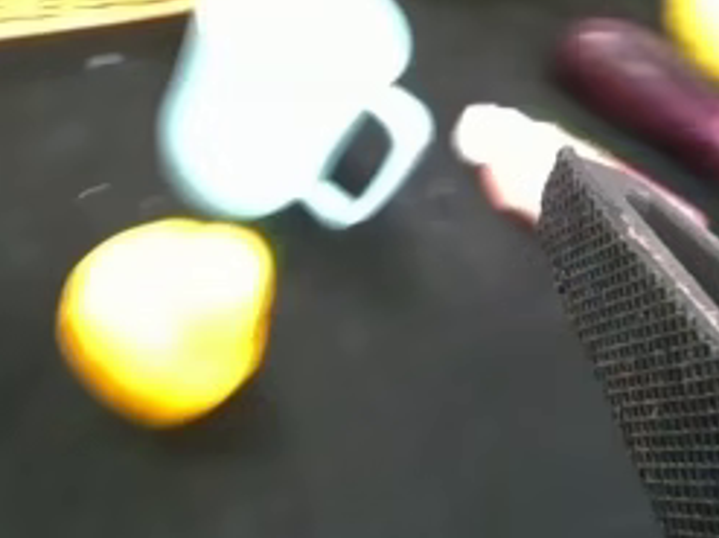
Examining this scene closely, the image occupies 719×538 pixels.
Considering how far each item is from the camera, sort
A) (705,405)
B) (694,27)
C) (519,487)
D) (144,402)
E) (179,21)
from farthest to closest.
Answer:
1. (694,27)
2. (179,21)
3. (519,487)
4. (144,402)
5. (705,405)

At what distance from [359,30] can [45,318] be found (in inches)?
6.82

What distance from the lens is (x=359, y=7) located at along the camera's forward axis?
0.390 meters

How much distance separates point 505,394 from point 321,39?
0.562ft

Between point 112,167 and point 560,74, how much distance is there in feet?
0.934

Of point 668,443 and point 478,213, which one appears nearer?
point 668,443

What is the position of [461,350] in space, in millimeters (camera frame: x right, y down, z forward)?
(41, 35, 437)

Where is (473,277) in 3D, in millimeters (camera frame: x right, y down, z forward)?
(49, 4, 464)

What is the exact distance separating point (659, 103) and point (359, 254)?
8.21 inches

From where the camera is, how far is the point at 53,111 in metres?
0.410

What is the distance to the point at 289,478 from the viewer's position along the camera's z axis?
0.366 m

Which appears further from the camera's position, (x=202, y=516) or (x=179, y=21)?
(x=179, y=21)

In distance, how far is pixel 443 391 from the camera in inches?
16.56

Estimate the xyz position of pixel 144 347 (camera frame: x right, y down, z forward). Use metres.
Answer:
(-0.073, 0.027, 0.315)

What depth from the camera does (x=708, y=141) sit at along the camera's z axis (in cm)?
55.7

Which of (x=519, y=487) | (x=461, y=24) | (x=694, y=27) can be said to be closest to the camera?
(x=519, y=487)

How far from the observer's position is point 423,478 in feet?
1.286

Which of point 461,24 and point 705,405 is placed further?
point 461,24

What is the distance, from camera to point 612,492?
0.430 meters

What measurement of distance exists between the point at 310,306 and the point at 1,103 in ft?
0.541

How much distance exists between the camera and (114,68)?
0.440 meters

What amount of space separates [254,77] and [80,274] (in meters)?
0.097

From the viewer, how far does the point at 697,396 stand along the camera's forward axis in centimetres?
10.3
